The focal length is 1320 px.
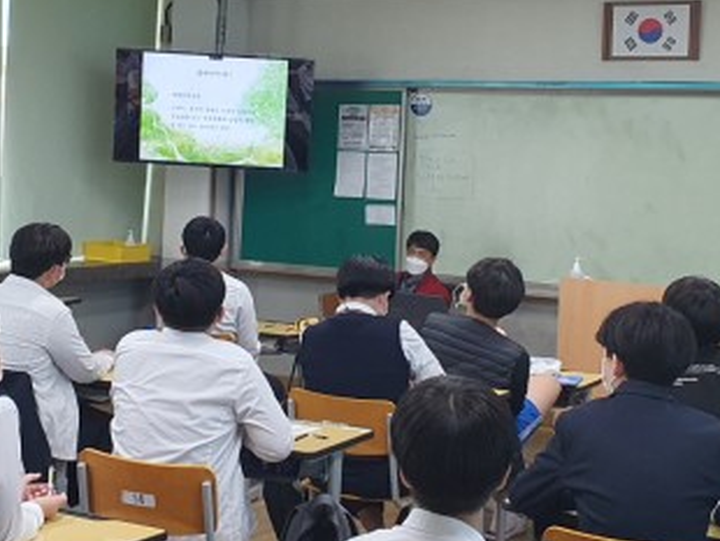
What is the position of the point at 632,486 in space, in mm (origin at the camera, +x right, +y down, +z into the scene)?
(618, 487, 3062)

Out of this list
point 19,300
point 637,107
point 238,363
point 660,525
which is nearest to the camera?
point 660,525

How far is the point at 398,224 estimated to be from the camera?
8705mm

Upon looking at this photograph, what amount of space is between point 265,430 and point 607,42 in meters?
5.17

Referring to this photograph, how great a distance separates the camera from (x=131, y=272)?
346 inches

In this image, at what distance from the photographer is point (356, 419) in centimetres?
444

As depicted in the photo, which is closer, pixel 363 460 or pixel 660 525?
pixel 660 525

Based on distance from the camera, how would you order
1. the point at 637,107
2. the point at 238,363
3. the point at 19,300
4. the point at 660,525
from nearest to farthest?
the point at 660,525 < the point at 238,363 < the point at 19,300 < the point at 637,107

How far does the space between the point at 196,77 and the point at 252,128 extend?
48 cm

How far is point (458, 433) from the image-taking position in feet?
7.17

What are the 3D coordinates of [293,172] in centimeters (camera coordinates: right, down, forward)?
(-45, -66, 887)

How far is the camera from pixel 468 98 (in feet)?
28.0

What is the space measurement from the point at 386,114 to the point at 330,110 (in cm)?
42

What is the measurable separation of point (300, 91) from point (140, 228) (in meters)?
1.79

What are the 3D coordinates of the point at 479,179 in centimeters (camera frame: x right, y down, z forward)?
(77, -58, 851)

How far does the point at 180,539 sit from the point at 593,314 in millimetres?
4370

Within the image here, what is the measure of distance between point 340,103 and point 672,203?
7.58 ft

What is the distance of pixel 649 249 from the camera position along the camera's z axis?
8.05 meters

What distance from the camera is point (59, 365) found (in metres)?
4.48

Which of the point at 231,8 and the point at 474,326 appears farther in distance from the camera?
the point at 231,8

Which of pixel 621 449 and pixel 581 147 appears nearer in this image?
pixel 621 449

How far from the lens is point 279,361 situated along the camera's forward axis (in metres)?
9.26

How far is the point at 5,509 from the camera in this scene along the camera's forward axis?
103 inches
